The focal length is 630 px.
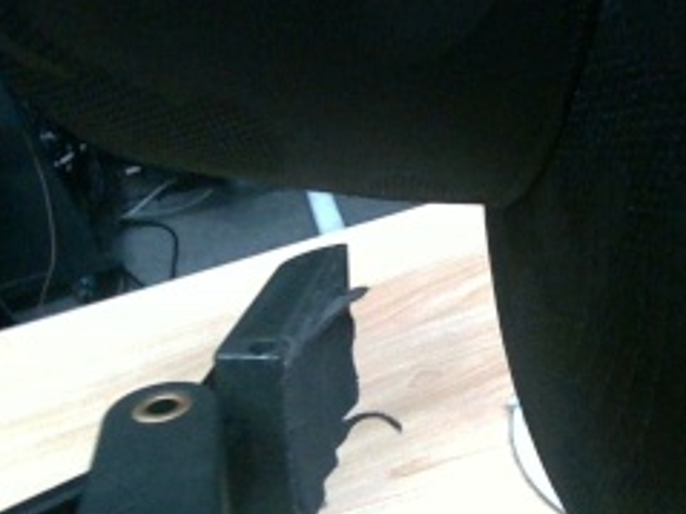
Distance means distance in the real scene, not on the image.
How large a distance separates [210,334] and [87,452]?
0.351 feet

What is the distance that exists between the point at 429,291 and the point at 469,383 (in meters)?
0.096

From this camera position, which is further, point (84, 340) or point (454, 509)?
point (84, 340)

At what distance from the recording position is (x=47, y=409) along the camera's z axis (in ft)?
1.401

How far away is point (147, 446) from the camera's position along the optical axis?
70mm

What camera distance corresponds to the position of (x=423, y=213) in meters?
0.532

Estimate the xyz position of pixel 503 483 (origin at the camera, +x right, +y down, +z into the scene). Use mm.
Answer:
(81, 114, 302)

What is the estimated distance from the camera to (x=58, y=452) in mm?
393

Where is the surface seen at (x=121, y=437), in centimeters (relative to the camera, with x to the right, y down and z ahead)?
(-2.4, 2.0, 7.2)

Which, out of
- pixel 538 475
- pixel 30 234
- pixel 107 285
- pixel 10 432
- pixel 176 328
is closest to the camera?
pixel 538 475

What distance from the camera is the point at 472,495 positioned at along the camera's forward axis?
302 millimetres

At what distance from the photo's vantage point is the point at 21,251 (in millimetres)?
1401

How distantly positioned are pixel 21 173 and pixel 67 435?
1067 millimetres

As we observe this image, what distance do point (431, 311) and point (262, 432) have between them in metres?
0.350

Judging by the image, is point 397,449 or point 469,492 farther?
point 397,449

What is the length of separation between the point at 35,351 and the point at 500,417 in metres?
0.339

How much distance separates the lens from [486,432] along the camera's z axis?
331mm

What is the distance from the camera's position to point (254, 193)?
195.7 cm

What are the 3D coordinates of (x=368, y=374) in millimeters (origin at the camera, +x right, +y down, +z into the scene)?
(17, 73, 389)

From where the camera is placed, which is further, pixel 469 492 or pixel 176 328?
pixel 176 328

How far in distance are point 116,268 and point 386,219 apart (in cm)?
122.9

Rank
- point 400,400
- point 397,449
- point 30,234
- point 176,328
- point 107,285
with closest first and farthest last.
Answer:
point 397,449 < point 400,400 < point 176,328 < point 30,234 < point 107,285

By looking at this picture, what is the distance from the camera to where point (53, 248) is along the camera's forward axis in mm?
1392
